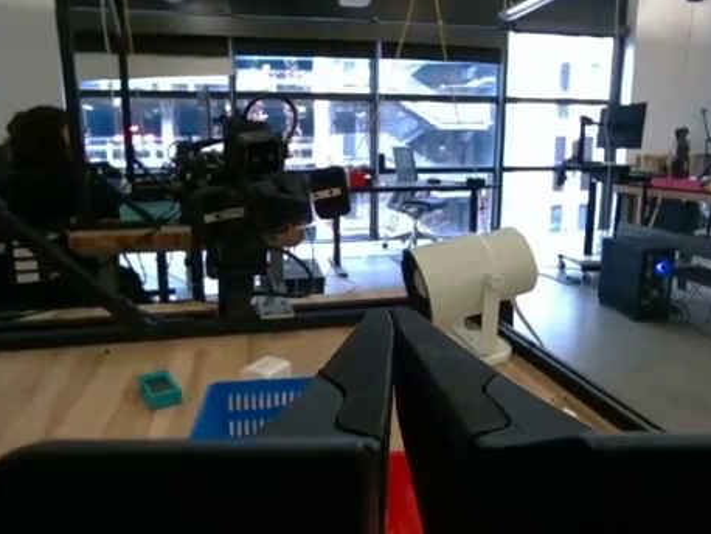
According to the camera on the gripper, do we move up or down to point at the blue tray at (242, 404)?
down

What's the camera depth reading for the blue tray at (242, 404)? No need to be exact.
about 47 centimeters

Work out how far left or right the blue tray at (242, 404) is from the claw. No need to be exact.
left: 11 centimeters

